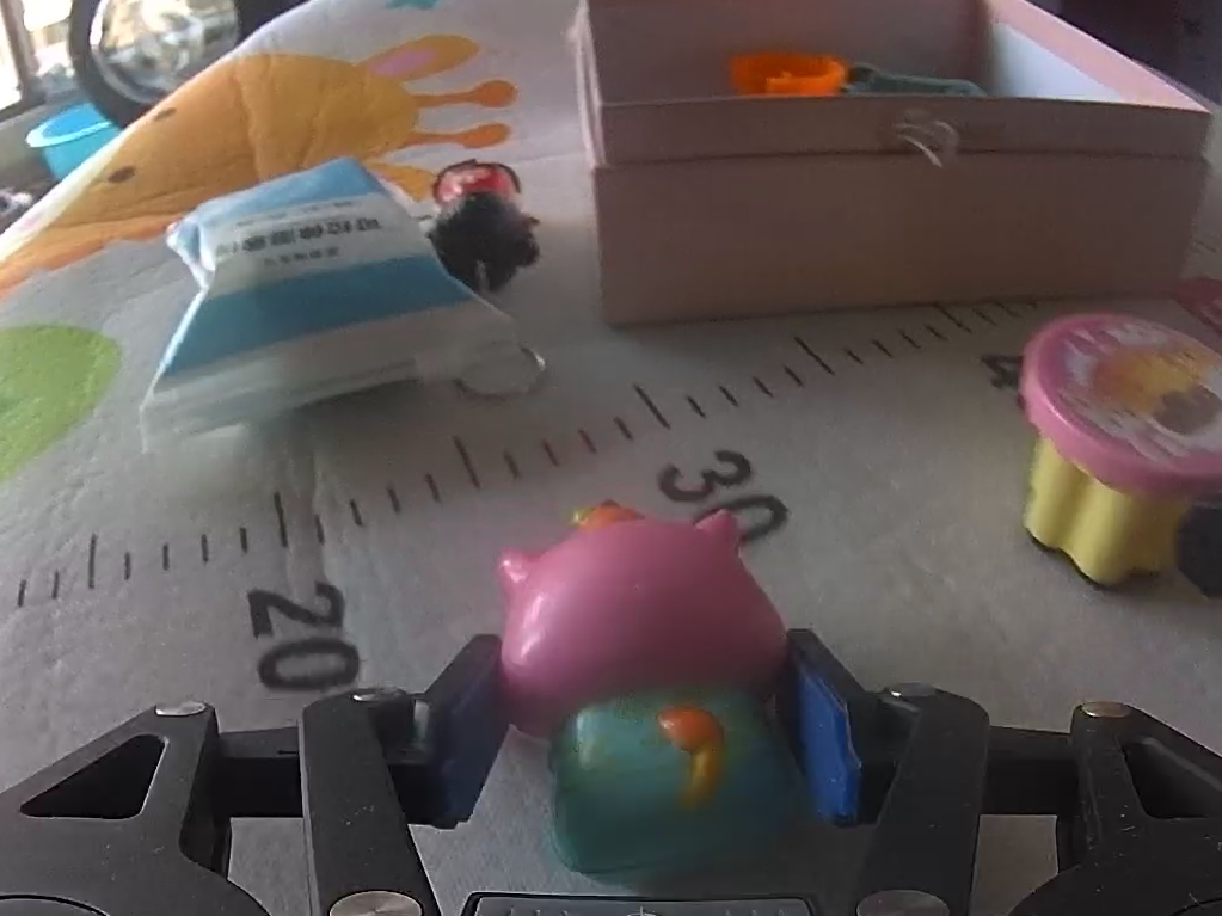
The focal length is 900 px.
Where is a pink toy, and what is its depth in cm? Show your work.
Pixel: (632, 606)
Opposite edges: (503, 638), (757, 585)
Apparent span = sqrt((757 - 503)**2 + (638 - 585)**2) = 259 px
Real span ~ 3.9 cm
Distance = focal length * real span / apparent span = 900 * 3.9 / 259 = 13.6 cm
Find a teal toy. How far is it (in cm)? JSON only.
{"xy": [665, 778], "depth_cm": 11.4}
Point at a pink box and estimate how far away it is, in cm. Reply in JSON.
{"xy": [1063, 179], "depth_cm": 24.1}
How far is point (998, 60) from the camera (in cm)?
37.2
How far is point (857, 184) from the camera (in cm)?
23.8
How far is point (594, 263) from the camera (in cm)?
29.5
